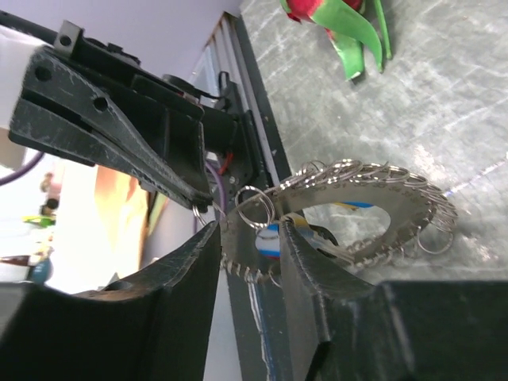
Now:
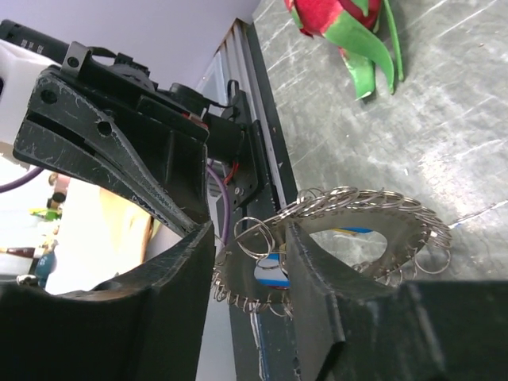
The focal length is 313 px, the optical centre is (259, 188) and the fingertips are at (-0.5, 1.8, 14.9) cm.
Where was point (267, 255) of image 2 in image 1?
[267, 226]
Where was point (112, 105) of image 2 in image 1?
[106, 83]
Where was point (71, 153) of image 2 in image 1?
[68, 131]
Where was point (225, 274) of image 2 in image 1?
[227, 243]
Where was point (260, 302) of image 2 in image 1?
[261, 273]
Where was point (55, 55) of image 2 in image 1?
[46, 39]
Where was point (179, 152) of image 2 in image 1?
[175, 130]
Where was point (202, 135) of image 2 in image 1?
[197, 113]
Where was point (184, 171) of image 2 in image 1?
[181, 146]
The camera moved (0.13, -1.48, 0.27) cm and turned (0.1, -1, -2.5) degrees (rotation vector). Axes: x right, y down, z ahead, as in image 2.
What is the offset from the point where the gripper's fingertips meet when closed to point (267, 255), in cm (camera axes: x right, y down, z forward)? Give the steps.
Same point in image 1: (267, 226)
Lens distortion: small
With the camera's turn undone = (267, 226) rotated by (-0.1, 1, 2.5) degrees = (271, 227)
Shift in y = 227 - 255 = -28 px
Pixels from centre = 227 - 188 = 39 px
Depth = (focal length * move down - pixels from centre * move ahead) / shift = (313 * (-1.48) - 39 * 0.27) / (-28) = (-463.24 - 10.53) / (-28) = -473.77 / (-28) = 16.9 cm
Right of the camera = (x - centre x) * depth / focal length = (267 - 259) * 16.9 / 313 = 0.4 cm
Down from the camera = (y - centre y) * depth / focal length = (255 - 188) * 16.9 / 313 = 3.6 cm
From the fingertips = (right, down, depth) - fingertips = (0.4, 3.6, 16.9) - (-0.5, 1.8, 14.9) = (0.9, 1.8, 2.0) cm
Between the fingers? no
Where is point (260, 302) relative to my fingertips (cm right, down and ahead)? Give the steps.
Same point in image 1: (261, 273)
Lens distortion: small
With the camera's turn undone = (261, 273) rotated by (-0.1, 1, 2.5) degrees = (263, 274)
Shift in y = 274 - 302 = -28 px
Pixels from centre = 274 - 188 = 86 px
Depth = (focal length * move down - pixels from centre * move ahead) / shift = (313 * (-1.48) - 86 * 0.27) / (-28) = (-463.24 - 23.22) / (-28) = -486.46 / (-28) = 17.4 cm
Right of the camera = (x - centre x) * depth / focal length = (260 - 259) * 17.4 / 313 = 0.1 cm
Down from the camera = (y - centre y) * depth / focal length = (302 - 188) * 17.4 / 313 = 6.3 cm
From the fingertips = (right, down, depth) - fingertips = (0.1, 6.3, 17.4) - (-0.5, 1.8, 14.9) = (0.6, 4.5, 2.5) cm
Between the fingers? no
